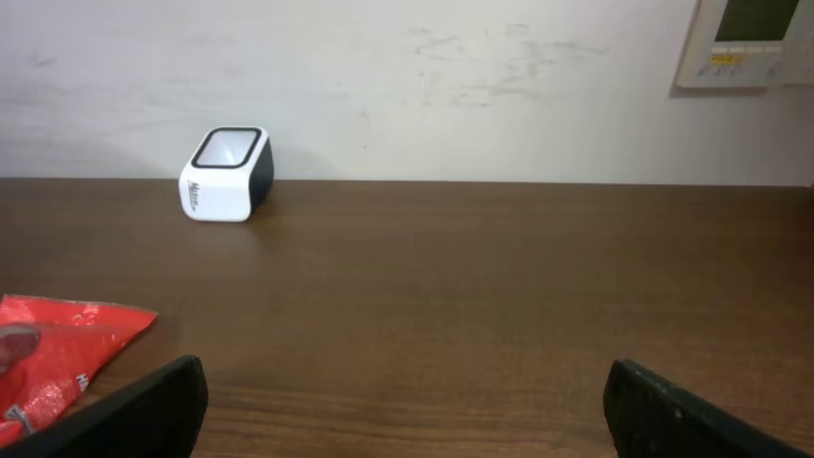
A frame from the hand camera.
- How much approach distance remains between the fingertips and the bag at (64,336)? Round it.
- About 0.17 m, forward only.
- how far sideways is the bag from the tool tip
Round it.
- That's 0.25 m to the left.
